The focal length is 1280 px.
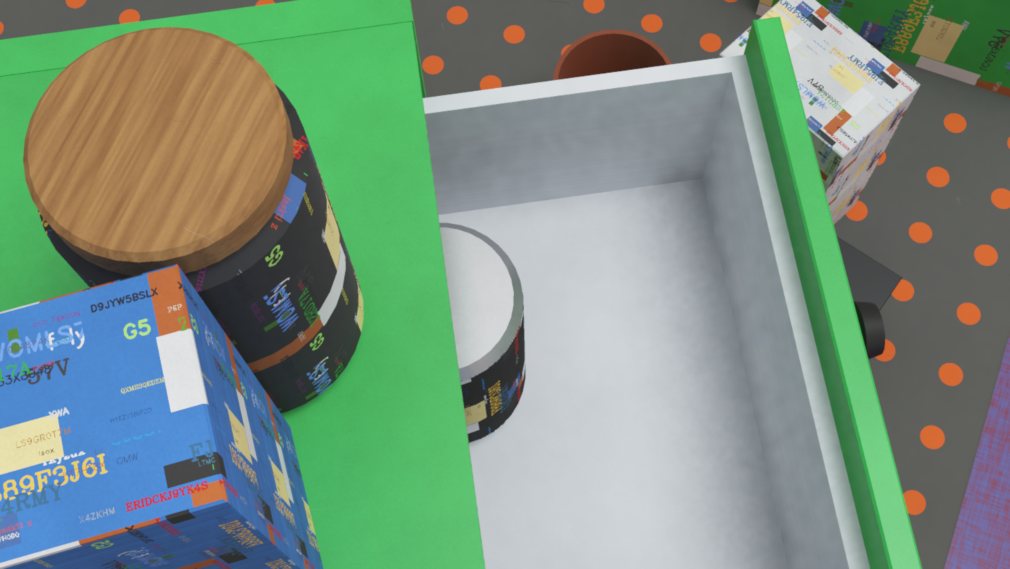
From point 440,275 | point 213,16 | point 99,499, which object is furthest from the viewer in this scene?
point 213,16

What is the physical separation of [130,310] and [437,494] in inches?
6.88

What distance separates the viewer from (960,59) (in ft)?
2.884

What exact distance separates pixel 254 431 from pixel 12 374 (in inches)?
3.24

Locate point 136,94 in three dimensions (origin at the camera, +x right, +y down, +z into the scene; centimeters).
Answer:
(-10.3, -5.3, 35.6)

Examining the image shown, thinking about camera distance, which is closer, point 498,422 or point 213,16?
point 213,16

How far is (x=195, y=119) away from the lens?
1.158 feet

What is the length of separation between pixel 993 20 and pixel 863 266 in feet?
0.621

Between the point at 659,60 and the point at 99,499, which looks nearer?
the point at 99,499

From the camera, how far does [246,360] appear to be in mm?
414

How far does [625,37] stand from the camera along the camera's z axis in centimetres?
82.1

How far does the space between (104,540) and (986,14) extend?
0.704 meters

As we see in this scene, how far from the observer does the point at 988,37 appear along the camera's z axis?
0.847 m

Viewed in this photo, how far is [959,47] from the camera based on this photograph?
2.847ft

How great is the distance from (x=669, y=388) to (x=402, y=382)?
19.9 centimetres

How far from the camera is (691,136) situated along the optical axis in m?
0.633

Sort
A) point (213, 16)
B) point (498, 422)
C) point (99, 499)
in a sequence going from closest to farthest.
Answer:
1. point (99, 499)
2. point (213, 16)
3. point (498, 422)

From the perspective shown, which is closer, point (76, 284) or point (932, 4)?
point (76, 284)

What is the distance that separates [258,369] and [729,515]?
28.2cm

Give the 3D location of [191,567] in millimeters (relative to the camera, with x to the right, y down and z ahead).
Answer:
(-87, 78, 354)

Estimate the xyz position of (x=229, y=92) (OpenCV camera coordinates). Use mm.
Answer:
(-77, -53, 356)

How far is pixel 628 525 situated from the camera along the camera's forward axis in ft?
2.017

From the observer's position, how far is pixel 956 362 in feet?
2.710
